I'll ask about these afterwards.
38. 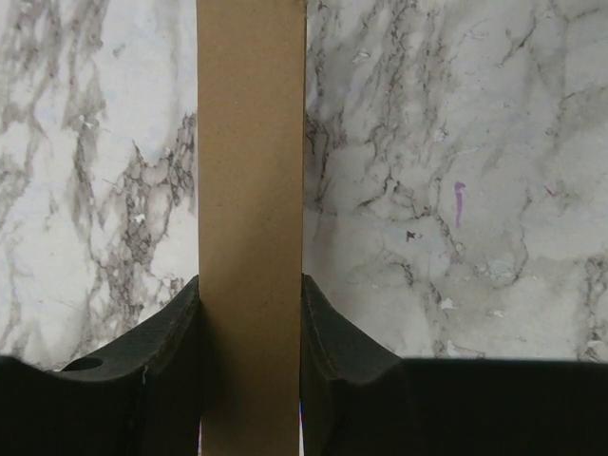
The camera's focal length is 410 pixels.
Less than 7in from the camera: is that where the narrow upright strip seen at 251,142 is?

yes

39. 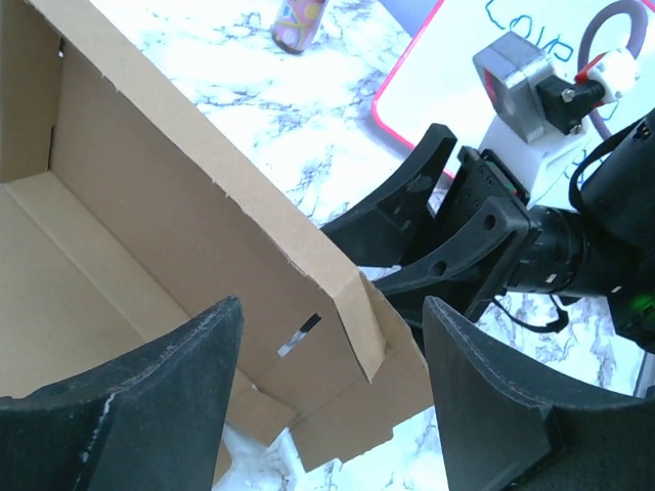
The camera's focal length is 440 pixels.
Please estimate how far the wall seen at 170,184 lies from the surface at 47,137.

about 3.9in

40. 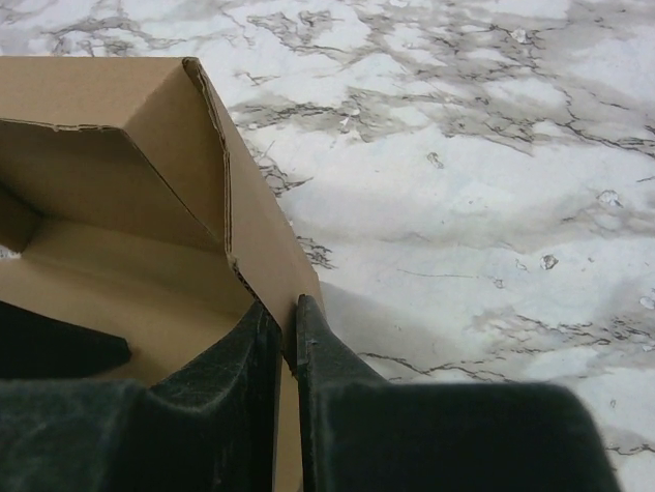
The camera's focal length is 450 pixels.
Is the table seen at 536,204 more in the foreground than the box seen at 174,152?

no

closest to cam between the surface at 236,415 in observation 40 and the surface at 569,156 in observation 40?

the surface at 236,415 in observation 40

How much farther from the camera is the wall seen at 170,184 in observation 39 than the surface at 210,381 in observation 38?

4.6in

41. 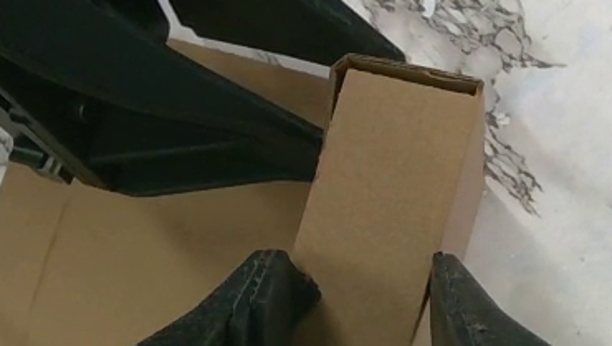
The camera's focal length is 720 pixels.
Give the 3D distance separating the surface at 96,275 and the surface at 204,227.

about 1.8in

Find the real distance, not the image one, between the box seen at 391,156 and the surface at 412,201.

about 0.4in

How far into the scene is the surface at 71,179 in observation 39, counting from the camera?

about 11.4in

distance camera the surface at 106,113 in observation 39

about 9.4in

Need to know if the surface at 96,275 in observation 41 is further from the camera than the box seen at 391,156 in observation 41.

yes

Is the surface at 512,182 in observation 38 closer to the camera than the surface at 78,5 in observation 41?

no

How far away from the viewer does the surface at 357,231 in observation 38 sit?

about 10.4in

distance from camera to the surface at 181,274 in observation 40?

about 9.0in

